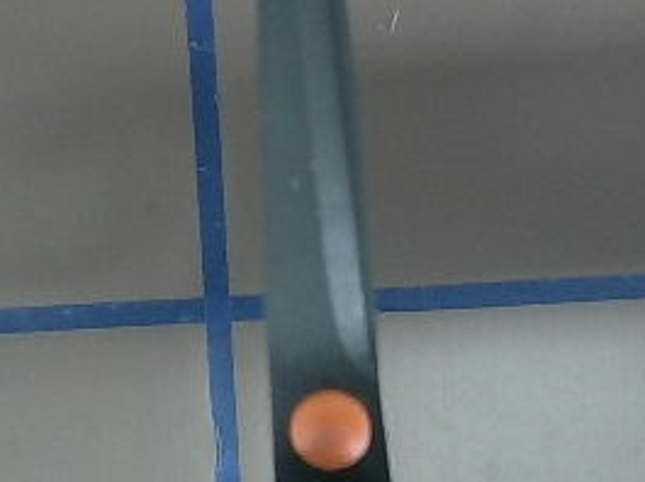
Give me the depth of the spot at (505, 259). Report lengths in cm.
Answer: 44.4 centimetres
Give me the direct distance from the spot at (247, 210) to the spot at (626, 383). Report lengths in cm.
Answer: 16.5 centimetres
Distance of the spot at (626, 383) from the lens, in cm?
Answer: 45.4 centimetres
